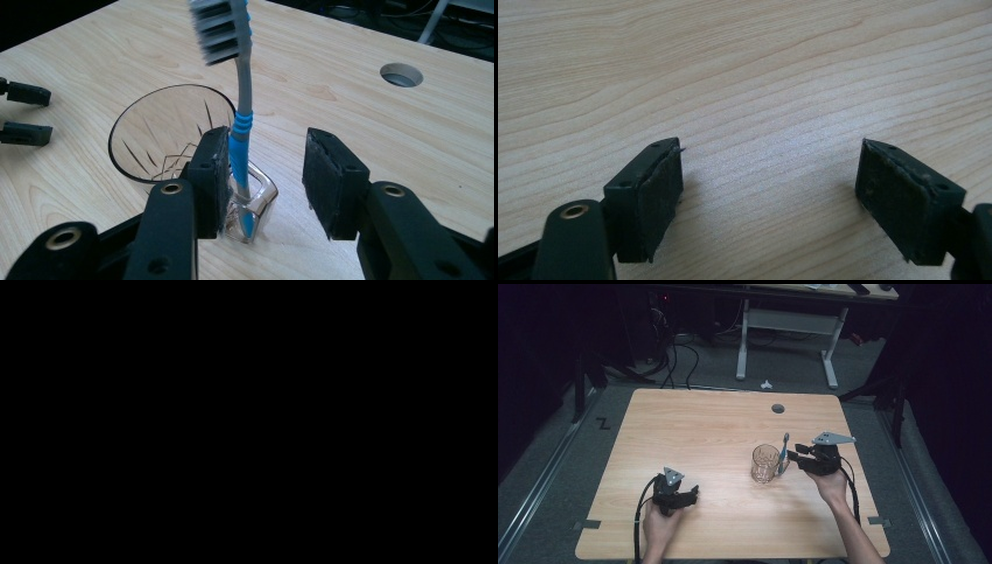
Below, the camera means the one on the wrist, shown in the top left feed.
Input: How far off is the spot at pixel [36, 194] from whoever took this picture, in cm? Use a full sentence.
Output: From where the picture was taken, the spot at pixel [36, 194] is about 24.5 cm away.
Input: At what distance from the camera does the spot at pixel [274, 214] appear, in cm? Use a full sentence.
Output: The distance from the camera to the spot at pixel [274, 214] is 21.5 cm.
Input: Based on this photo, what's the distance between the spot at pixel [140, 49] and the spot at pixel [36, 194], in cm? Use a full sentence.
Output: The actual distance between the spot at pixel [140, 49] and the spot at pixel [36, 194] is close to 25.1 cm.
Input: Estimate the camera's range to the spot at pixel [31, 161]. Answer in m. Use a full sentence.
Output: The depth of the spot at pixel [31, 161] is 0.271 m.
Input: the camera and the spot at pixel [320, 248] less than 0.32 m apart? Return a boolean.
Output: True
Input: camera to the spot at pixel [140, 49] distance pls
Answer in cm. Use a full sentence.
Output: The camera is separated from the spot at pixel [140, 49] by 39.9 cm.
